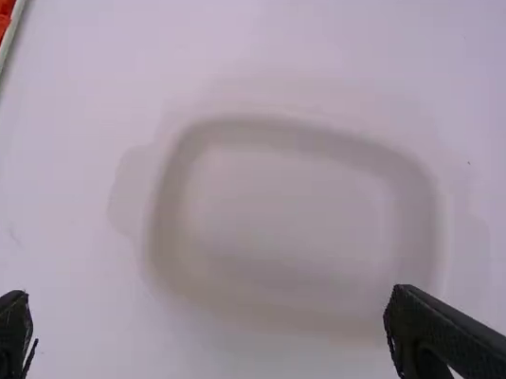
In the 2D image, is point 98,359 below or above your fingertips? below
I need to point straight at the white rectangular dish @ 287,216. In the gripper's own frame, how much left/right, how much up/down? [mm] 56 millimetres to the right; 75 millimetres down
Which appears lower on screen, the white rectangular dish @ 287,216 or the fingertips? the fingertips
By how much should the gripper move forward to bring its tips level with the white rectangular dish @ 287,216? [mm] 162 millimetres
